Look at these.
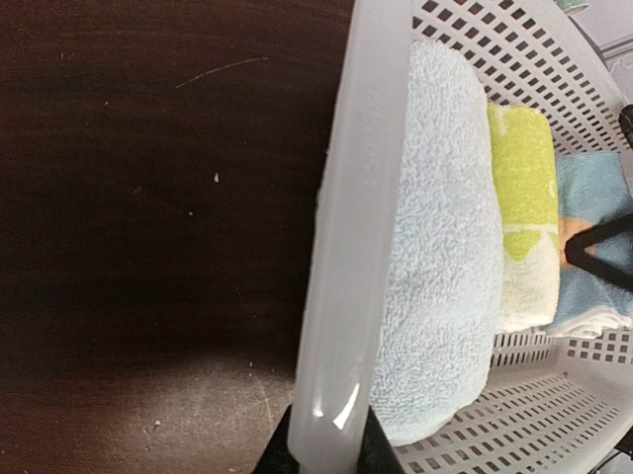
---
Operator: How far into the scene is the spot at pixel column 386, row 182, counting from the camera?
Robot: About 65 millimetres from the camera.
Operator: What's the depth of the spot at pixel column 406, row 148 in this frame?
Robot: The depth is 117 millimetres.
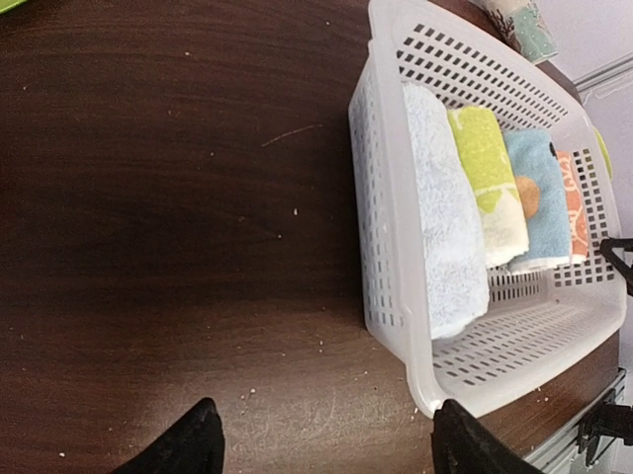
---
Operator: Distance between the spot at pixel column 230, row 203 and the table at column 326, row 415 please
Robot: Roughly 164 millimetres in a straight line.
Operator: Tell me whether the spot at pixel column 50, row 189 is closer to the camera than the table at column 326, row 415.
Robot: Yes
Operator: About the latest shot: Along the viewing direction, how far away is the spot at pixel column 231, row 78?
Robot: Maybe 226 millimetres.
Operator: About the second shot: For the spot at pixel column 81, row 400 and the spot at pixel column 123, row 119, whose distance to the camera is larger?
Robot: The spot at pixel column 123, row 119.
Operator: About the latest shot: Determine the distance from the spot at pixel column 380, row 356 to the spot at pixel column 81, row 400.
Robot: The distance is about 215 millimetres.
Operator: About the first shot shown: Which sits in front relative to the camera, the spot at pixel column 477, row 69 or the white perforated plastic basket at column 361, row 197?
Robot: Going with the white perforated plastic basket at column 361, row 197.
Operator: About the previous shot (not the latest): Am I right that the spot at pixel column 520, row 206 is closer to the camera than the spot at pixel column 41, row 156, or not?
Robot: No
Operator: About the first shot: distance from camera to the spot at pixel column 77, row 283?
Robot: Around 125 millimetres.
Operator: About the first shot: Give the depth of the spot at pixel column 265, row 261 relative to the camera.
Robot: It's roughly 164 millimetres from the lens.
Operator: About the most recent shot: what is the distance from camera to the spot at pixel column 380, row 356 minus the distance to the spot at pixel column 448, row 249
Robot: Roughly 42 millimetres farther from the camera.
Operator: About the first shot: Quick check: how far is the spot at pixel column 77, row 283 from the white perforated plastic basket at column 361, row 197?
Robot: Approximately 140 millimetres.
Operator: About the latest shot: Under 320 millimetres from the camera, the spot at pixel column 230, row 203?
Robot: Yes
